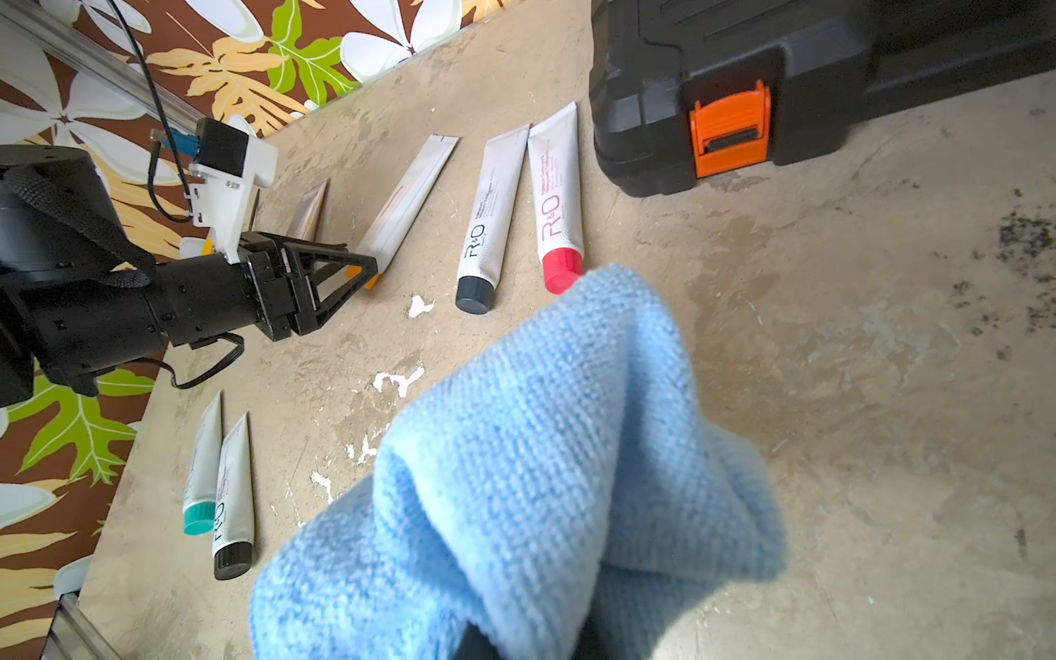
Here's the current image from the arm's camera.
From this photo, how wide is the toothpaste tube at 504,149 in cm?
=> 3.4 centimetres
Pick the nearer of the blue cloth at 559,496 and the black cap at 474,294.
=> the blue cloth
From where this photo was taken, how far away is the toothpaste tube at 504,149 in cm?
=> 33.4 centimetres
